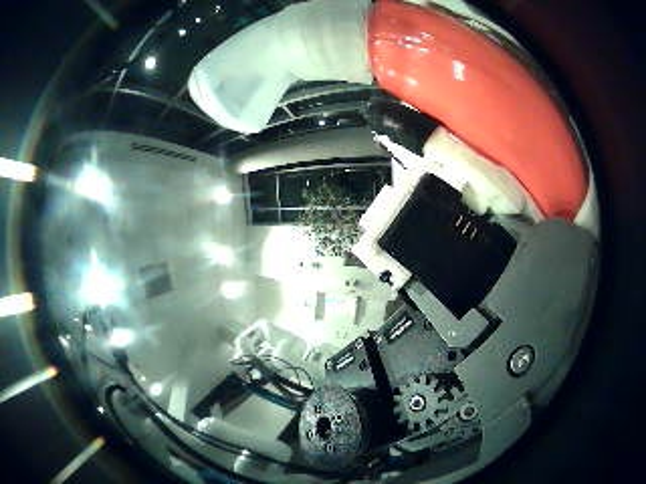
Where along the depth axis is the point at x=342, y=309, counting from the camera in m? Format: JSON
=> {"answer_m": 3.36}
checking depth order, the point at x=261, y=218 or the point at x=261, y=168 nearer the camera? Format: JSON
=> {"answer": "point at x=261, y=168"}
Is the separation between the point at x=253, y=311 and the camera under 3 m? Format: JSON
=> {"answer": false}
